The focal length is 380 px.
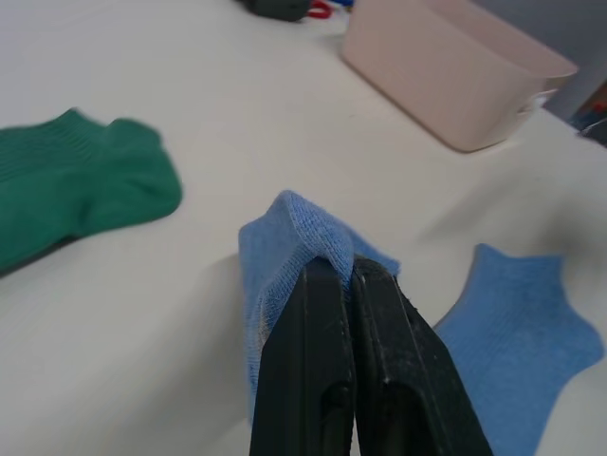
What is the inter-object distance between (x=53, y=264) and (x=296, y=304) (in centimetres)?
17.7

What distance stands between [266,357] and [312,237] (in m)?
0.036

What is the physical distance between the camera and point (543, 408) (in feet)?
0.696

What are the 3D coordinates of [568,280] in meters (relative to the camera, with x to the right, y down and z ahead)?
(0.223, 0.045, 0.311)

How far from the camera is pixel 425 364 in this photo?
0.061 metres

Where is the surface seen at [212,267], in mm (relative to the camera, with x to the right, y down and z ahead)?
(-53, 24, 219)

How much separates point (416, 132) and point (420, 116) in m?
0.019

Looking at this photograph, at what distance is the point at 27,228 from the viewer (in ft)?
0.615

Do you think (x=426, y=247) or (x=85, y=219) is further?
(x=426, y=247)

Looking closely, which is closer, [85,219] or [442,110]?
[85,219]

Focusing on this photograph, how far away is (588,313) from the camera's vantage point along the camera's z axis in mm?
290

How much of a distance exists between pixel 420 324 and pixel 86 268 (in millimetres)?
187

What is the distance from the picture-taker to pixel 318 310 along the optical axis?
0.220 ft

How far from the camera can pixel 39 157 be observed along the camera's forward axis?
0.742 ft

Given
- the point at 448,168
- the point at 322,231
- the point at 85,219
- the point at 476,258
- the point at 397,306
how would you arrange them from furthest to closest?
the point at 448,168 → the point at 476,258 → the point at 85,219 → the point at 322,231 → the point at 397,306

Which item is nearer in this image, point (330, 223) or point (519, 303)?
point (330, 223)

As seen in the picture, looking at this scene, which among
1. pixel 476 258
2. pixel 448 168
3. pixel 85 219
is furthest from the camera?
pixel 448 168

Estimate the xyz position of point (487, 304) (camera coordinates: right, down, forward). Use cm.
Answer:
(12.4, 5.2, 24.8)

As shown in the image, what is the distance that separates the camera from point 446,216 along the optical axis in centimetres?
32.1

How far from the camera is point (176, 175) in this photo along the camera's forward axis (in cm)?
25.3

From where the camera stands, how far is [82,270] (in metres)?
0.195

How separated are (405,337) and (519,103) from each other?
0.396 meters

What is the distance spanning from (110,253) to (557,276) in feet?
1.066
